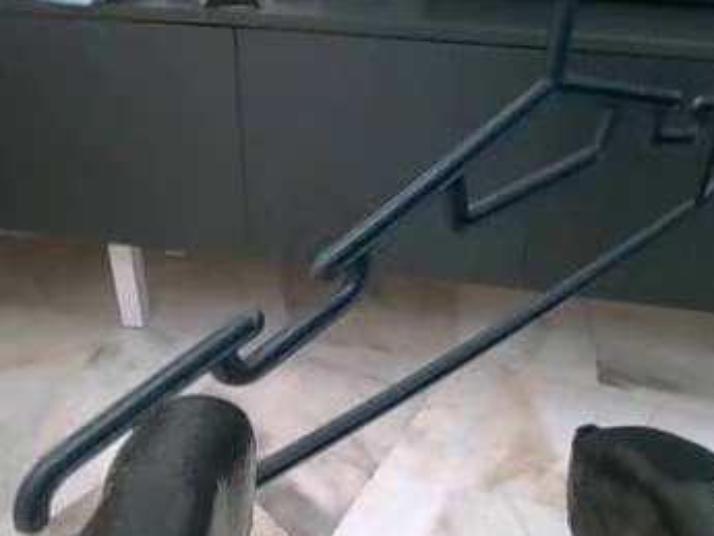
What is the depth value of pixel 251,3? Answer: 104.9 cm
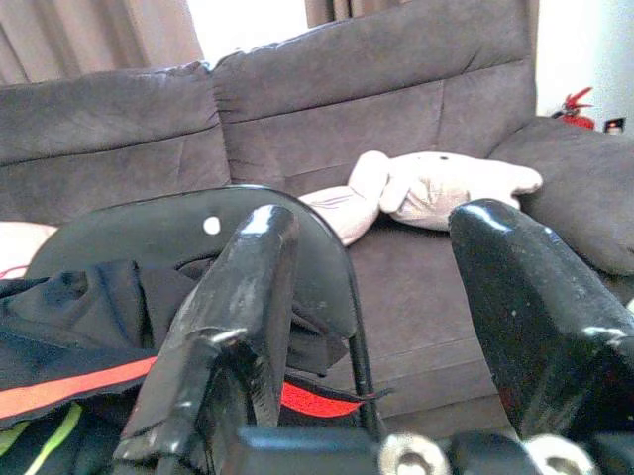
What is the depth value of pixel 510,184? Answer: 81.6 cm
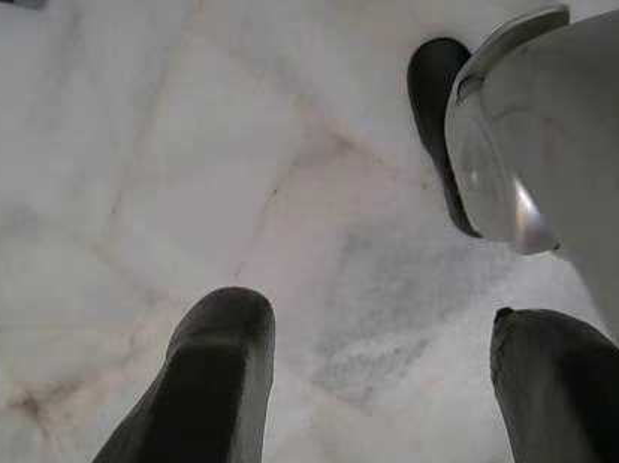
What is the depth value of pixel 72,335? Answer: 70.4 cm
